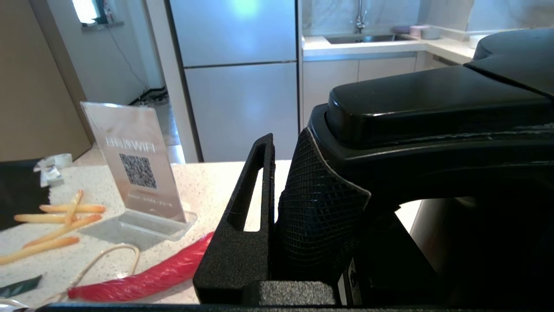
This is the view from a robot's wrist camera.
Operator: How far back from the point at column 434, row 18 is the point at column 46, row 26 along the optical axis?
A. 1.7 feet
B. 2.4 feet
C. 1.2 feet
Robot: A
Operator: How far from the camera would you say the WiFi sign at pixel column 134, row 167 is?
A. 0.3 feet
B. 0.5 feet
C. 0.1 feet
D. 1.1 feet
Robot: D
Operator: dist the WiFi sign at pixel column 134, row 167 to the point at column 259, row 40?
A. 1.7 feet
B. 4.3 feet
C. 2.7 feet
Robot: B
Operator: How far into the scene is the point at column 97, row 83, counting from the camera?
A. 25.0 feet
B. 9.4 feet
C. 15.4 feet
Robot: B
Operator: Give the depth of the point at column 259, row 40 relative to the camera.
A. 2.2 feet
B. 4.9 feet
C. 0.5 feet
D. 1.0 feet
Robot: B
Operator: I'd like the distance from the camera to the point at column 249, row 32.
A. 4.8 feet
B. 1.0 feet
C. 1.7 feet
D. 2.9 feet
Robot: A
